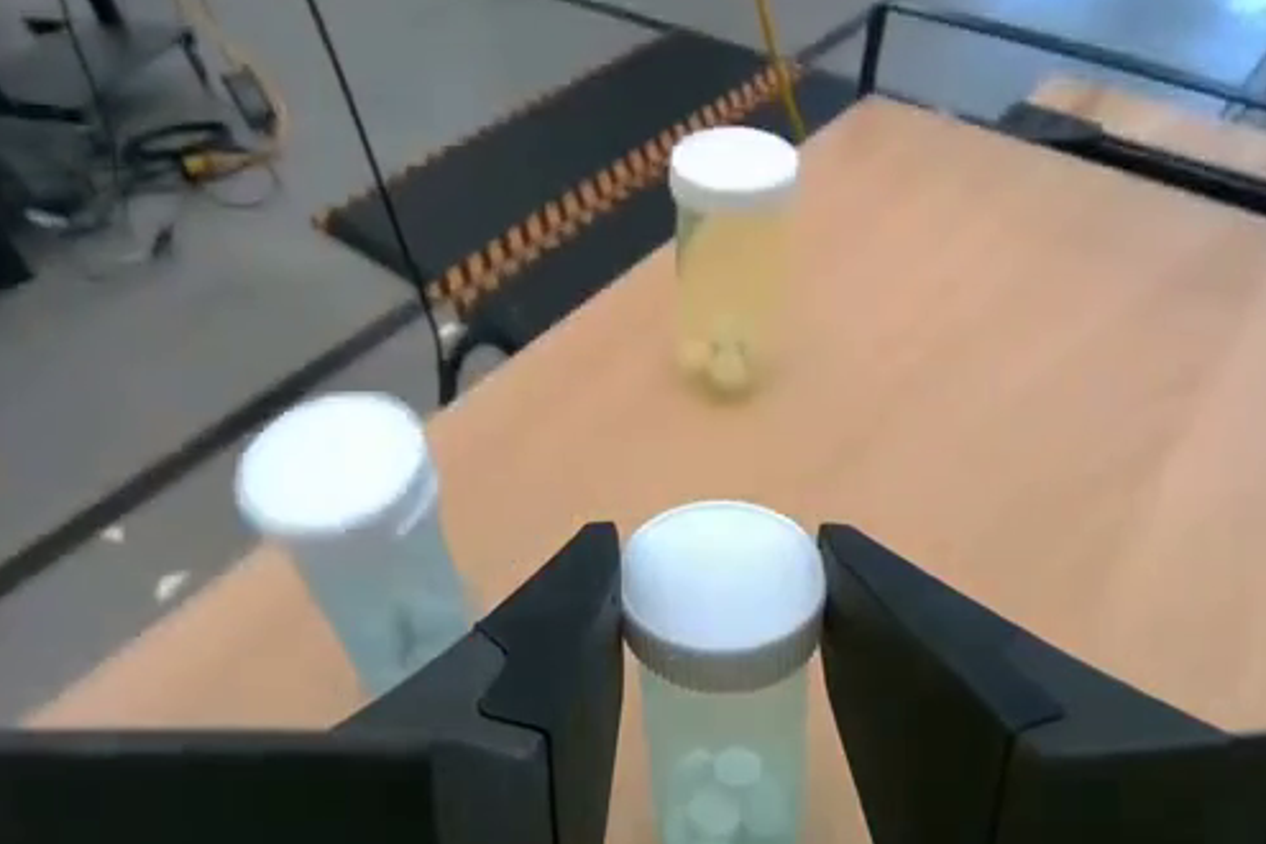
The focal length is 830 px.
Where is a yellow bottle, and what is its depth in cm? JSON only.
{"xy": [730, 162], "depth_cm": 17.3}
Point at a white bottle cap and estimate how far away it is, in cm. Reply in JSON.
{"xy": [719, 566], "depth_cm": 9.9}
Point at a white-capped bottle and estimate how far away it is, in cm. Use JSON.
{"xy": [338, 474], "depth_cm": 11.7}
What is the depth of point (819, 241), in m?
0.244
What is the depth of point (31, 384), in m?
1.607
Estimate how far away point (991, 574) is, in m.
0.164
